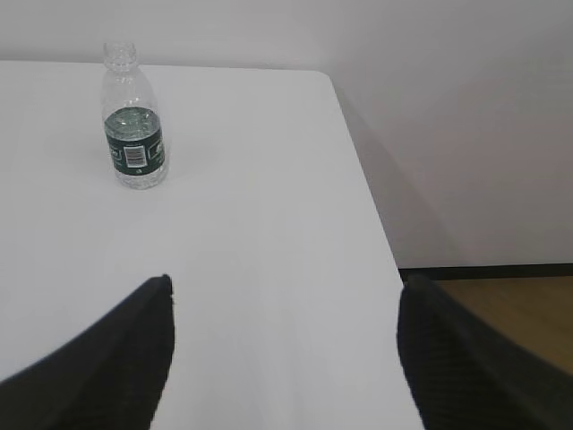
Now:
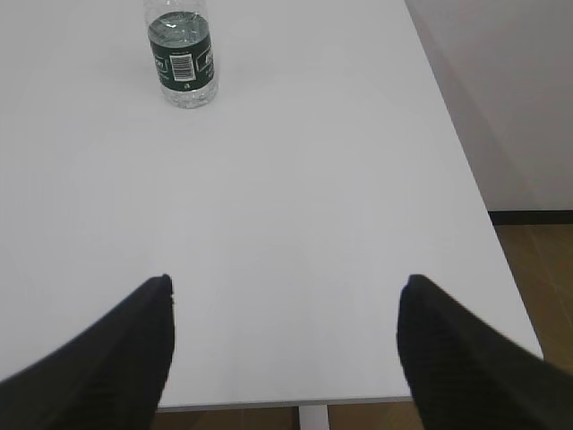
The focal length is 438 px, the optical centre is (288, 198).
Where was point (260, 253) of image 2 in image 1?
[202, 327]
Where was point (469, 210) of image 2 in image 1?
[387, 282]
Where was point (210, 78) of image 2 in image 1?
[161, 163]
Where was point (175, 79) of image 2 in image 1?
[128, 165]
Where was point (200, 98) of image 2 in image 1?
[151, 180]
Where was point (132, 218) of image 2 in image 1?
[82, 297]
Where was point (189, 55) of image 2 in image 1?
[141, 147]
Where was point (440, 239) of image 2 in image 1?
[363, 309]
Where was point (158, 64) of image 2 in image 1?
[112, 153]
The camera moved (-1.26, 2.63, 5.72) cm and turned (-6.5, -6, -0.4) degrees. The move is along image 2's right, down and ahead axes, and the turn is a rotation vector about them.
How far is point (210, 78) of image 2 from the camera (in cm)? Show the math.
Match in image 1: (161, 163)
Lens distortion: small
Corrected for the turn = (161, 163) rotated by (6.5, 6, 0.4) degrees = (208, 113)
Shift in y = 113 - 78 = 35 px
Pixels from centre = 113 - 198 = -85 px
Depth = (focal length × move down - pixels from centre × move ahead) / shift = (438 × 2.63 - (-85) × 5.72) / 35 = (1151.94 - (-486.2)) / 35 = 1638.14 / 35 = 46.8 cm
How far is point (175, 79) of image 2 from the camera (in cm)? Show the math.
Match in image 1: (128, 165)
Lens distortion: small
Corrected for the turn = (128, 165) rotated by (6.5, 6, 0.4) degrees = (177, 115)
Shift in y = 115 - 79 = 36 px
Pixels from centre = 115 - 198 = -83 px
Depth = (focal length × move down - pixels from centre × move ahead) / shift = (438 × 2.63 - (-83) × 5.72) / 36 = (1151.94 - (-474.76)) / 36 = 1626.7 / 36 = 45.2 cm
